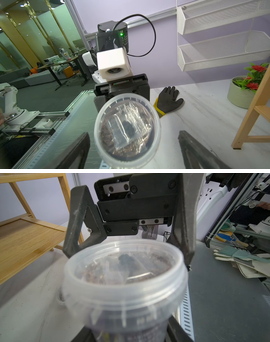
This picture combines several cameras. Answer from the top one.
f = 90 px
From the viewpoint of this photo, the seed container @ x=127, y=131 is 9.7 cm away.
The off-center distance of the seed container @ x=127, y=131 from the gripper centerline is 0.7 cm to the left.
